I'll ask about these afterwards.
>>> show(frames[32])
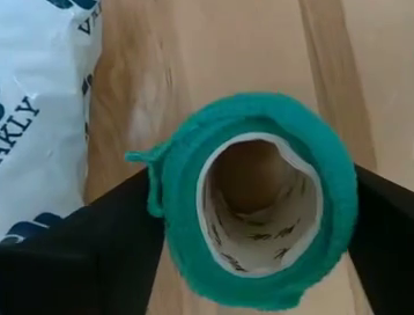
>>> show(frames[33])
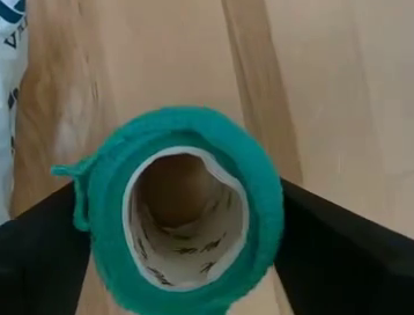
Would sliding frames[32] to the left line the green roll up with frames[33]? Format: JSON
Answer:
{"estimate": "yes"}
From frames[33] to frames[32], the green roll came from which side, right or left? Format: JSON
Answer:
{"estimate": "left"}
